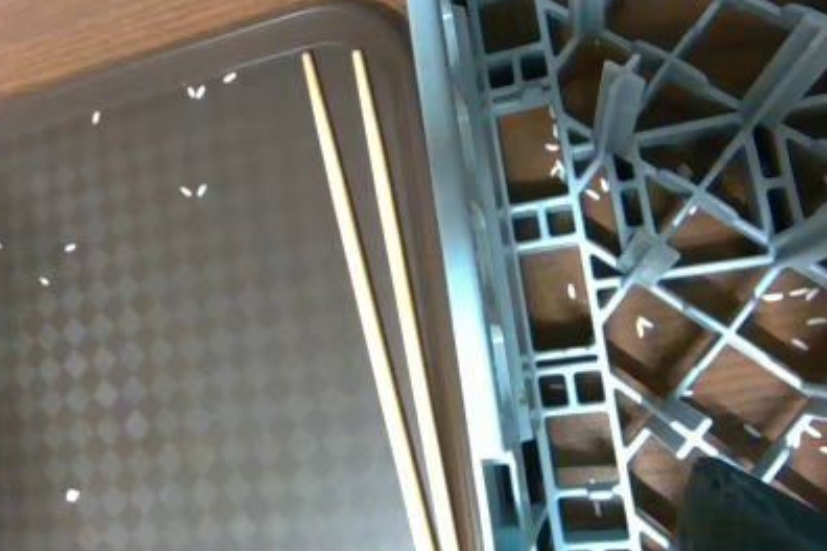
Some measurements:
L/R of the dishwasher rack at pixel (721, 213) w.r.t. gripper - Right
